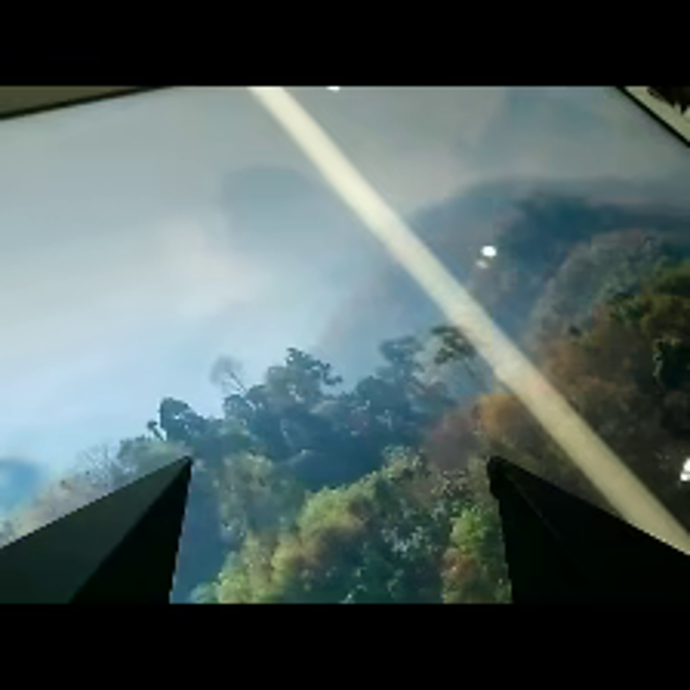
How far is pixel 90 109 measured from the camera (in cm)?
73.2

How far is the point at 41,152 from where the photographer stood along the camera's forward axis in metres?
0.692

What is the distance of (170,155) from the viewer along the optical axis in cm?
71.1

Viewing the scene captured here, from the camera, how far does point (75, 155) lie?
696 millimetres

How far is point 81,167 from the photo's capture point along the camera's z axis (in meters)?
0.688

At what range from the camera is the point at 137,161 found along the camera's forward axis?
702 millimetres

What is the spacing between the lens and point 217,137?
0.734 m

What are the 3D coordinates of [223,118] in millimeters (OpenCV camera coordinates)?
(-100, -242, 750)

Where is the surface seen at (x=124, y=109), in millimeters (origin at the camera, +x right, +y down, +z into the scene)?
(-196, -247, 737)

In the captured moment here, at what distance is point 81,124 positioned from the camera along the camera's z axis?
0.721 metres

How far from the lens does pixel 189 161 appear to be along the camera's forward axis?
0.710 metres
